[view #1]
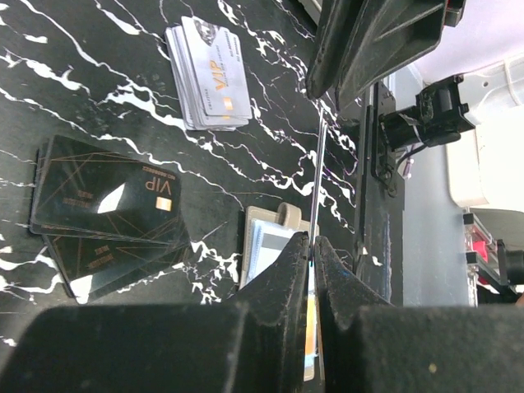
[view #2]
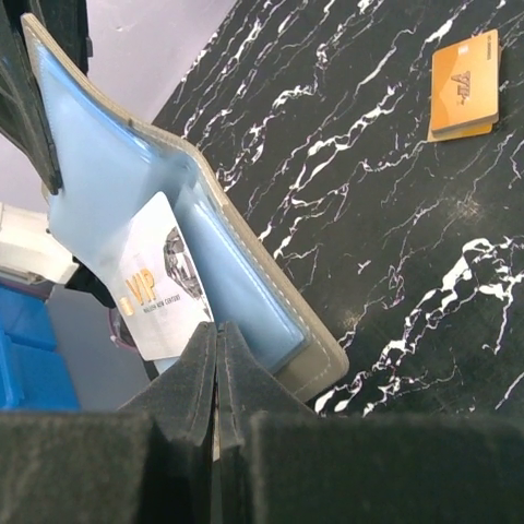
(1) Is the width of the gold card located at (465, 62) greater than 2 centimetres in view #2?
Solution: Yes.
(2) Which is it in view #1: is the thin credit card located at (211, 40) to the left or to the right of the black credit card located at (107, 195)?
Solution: right
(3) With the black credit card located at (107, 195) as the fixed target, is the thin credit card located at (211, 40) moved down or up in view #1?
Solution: down
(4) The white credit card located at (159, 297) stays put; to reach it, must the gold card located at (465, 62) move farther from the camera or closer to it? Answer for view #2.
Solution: closer
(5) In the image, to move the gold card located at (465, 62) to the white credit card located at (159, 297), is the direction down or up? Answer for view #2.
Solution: down
